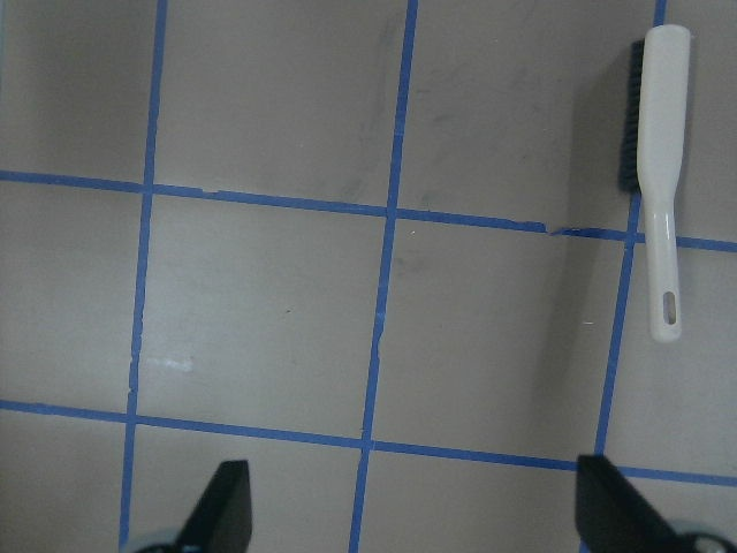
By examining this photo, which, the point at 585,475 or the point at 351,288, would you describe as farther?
the point at 351,288

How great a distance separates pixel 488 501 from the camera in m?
0.551

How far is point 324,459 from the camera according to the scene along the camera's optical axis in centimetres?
55.2

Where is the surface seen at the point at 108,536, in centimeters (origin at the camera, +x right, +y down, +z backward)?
(-27.7, 27.3, -56.4)

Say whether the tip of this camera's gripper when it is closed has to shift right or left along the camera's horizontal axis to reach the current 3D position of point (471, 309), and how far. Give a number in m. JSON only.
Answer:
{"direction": "right", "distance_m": 0.089}

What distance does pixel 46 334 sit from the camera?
54.6cm

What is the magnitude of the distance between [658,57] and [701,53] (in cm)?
8.1

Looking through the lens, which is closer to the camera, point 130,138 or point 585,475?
point 585,475

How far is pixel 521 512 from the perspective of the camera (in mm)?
551

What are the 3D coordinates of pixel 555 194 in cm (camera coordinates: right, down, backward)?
(18.1, -8.2, -52.3)

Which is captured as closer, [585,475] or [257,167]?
[585,475]

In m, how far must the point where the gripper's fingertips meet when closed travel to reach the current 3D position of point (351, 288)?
0.380

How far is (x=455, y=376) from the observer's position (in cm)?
54.1

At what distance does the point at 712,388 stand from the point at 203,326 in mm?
517

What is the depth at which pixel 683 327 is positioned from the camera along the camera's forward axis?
1.742 feet

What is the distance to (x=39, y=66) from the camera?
0.522 metres

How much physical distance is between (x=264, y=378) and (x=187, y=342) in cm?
8.6

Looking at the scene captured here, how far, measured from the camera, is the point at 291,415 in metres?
0.549

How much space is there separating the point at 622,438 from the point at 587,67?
369mm

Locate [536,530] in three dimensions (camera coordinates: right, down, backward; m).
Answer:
(0.172, 0.261, -0.553)

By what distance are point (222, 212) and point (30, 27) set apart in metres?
0.259

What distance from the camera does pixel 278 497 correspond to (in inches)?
21.90

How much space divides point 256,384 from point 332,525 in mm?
169

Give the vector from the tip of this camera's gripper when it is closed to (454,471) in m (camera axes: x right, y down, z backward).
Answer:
(0.074, 0.141, -0.389)

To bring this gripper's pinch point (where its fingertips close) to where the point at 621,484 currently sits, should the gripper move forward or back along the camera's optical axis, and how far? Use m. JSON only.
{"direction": "back", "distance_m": 0.033}
